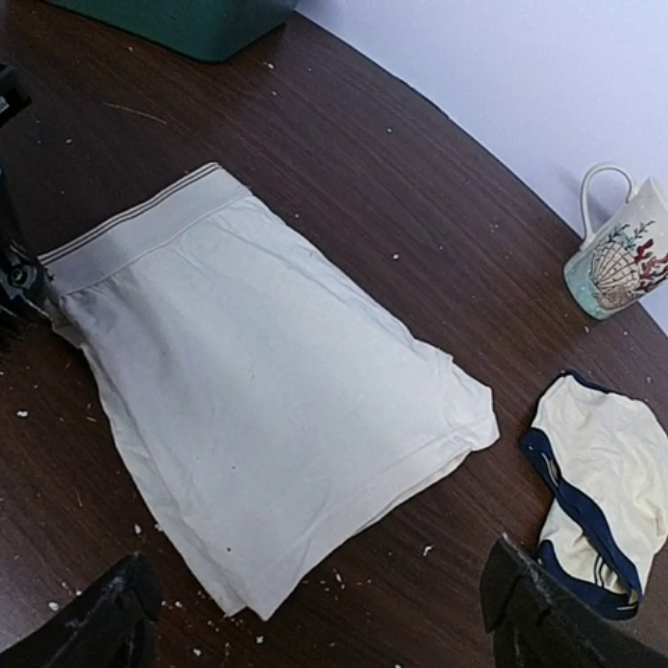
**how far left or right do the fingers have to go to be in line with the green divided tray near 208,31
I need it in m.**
left 0.098 meters

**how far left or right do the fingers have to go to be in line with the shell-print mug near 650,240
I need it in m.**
right 0.297 meters

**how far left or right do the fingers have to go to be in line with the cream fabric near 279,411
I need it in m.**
left 0.021 meters

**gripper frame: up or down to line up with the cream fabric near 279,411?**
down

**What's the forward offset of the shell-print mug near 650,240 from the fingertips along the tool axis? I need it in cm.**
28.6 centimeters

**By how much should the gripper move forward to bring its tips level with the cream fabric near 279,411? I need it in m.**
0.138 meters

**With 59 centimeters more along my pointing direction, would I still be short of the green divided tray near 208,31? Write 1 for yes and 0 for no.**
0

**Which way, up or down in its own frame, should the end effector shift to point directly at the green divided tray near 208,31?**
up

